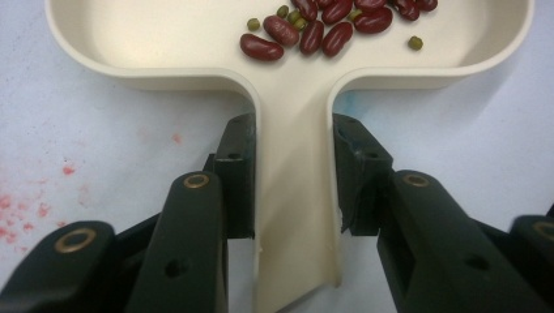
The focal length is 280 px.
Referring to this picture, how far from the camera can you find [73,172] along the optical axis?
113 mm

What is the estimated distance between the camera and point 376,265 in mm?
96

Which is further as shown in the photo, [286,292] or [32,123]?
[32,123]

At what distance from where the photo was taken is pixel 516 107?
0.375 feet

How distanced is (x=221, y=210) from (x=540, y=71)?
0.465 feet

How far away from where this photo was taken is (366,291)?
0.095 meters

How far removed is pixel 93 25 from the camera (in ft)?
0.356

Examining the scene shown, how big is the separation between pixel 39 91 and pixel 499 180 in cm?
19.1

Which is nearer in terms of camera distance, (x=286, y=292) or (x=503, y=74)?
(x=286, y=292)

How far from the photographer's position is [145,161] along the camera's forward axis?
113 mm

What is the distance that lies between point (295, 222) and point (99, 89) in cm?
9.7

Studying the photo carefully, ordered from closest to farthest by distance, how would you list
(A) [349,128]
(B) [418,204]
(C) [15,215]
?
(B) [418,204] → (A) [349,128] → (C) [15,215]

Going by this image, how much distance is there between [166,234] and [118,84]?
0.288ft

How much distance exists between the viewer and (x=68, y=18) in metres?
0.101

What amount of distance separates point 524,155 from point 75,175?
0.589 ft

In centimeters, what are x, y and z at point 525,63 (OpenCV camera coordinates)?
(10.5, -3.9, 11.7)

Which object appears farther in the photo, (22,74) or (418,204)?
(22,74)

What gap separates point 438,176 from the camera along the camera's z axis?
110mm

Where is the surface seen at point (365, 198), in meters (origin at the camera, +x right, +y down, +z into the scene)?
(0.025, 0.012, 0.078)

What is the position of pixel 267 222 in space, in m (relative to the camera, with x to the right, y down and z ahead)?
(-0.003, 0.023, 0.099)

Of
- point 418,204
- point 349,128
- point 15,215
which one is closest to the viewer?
point 418,204

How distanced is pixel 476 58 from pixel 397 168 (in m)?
0.050

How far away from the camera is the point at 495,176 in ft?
0.362
